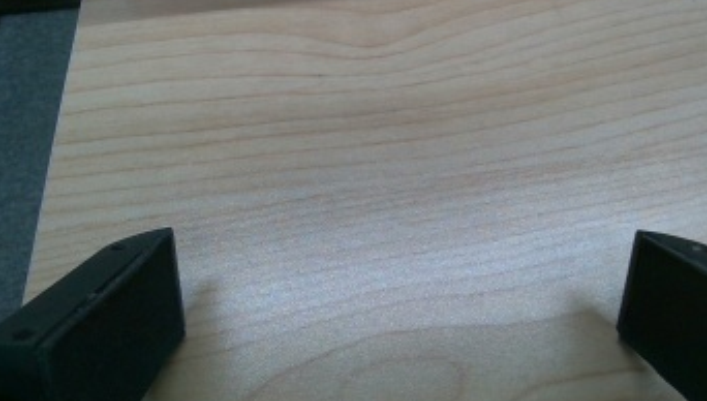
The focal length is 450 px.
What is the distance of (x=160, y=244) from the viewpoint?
0.077 metres

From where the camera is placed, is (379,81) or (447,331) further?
(379,81)

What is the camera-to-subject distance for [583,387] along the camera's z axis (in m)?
0.088

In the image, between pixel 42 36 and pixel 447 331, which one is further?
pixel 42 36

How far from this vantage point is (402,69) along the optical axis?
0.131 m

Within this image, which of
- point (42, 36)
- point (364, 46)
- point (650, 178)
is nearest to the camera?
point (650, 178)

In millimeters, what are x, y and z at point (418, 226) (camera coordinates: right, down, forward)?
(16, 6, 106)

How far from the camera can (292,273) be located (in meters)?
0.101

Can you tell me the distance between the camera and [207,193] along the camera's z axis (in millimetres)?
111

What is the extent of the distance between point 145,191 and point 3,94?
113.4 centimetres

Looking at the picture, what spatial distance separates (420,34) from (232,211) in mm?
78

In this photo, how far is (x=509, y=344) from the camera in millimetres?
93

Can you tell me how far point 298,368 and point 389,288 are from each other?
2.6cm

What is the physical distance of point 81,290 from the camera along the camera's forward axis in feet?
0.205

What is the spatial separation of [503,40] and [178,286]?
4.48 inches

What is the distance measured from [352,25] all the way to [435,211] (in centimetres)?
6.7

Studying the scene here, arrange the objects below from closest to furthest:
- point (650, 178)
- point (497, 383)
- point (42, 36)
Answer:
point (497, 383)
point (650, 178)
point (42, 36)

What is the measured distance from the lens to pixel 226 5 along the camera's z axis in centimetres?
14.4

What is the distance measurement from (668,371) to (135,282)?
0.088 meters

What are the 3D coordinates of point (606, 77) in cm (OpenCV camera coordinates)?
(7.3, -3.5, 12.8)

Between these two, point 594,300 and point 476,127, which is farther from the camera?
point 476,127

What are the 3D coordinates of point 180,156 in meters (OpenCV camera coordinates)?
(-0.044, -0.011, 0.117)

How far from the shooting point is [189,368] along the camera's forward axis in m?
0.091
